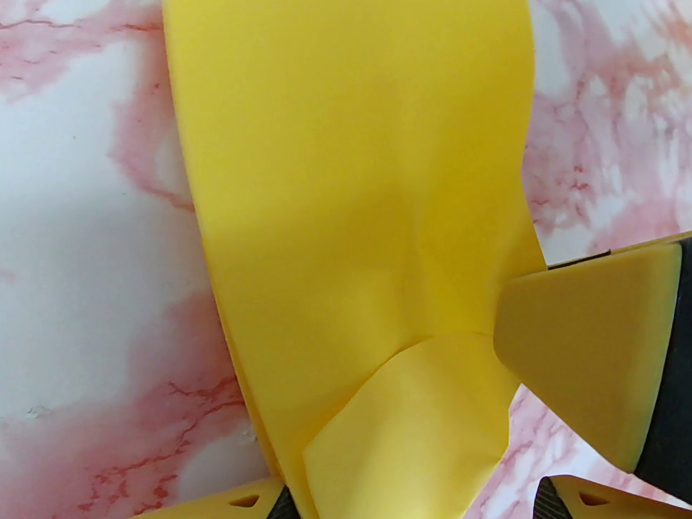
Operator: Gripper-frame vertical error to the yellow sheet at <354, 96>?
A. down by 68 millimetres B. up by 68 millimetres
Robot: B. up by 68 millimetres
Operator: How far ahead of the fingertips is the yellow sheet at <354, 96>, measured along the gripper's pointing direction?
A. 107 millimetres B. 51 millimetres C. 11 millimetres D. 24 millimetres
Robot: B. 51 millimetres
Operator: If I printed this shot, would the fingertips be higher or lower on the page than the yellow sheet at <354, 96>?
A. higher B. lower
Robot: B. lower
